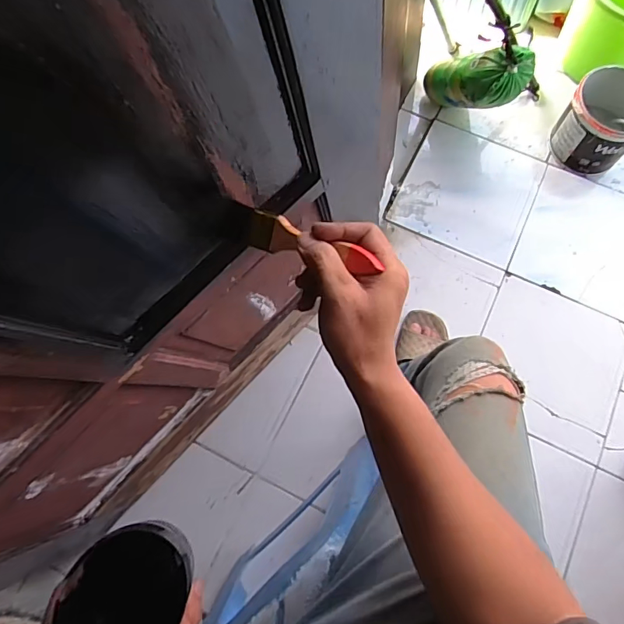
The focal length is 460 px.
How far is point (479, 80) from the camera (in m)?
0.954
